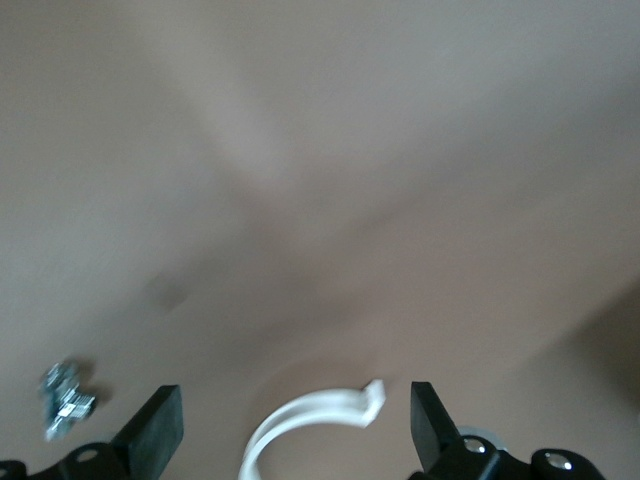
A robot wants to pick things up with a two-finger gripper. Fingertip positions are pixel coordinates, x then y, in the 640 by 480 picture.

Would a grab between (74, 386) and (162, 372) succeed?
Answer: No

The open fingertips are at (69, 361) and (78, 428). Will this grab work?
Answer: No

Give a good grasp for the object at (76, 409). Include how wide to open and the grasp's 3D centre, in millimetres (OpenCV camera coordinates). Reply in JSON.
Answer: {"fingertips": [[40, 398], [109, 394]], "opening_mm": 58, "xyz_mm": [-212, 130, 329]}

